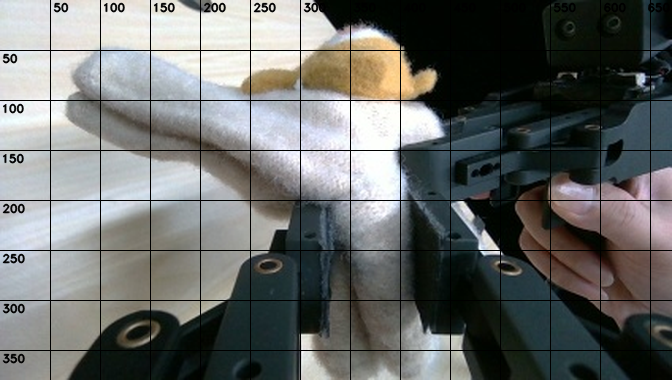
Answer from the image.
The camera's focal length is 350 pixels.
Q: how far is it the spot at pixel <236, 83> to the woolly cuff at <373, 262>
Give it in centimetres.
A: 32.4 cm
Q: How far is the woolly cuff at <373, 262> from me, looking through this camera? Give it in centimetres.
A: 8.7 cm
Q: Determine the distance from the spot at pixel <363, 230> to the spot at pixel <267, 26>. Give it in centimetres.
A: 43.7 cm
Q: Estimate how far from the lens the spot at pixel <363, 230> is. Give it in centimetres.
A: 8.6 cm
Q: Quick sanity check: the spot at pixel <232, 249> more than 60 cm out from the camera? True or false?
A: false
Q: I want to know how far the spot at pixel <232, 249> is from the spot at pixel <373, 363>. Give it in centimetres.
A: 19.2 cm
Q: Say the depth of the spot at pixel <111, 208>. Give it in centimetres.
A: 22.6 cm
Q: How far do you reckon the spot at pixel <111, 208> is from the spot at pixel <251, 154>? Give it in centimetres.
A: 18.9 cm
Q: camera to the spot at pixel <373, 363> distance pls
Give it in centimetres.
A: 9.3 cm
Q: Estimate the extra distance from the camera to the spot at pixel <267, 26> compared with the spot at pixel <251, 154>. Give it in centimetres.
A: 36.1 cm
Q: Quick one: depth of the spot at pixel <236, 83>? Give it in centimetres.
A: 36.0 cm
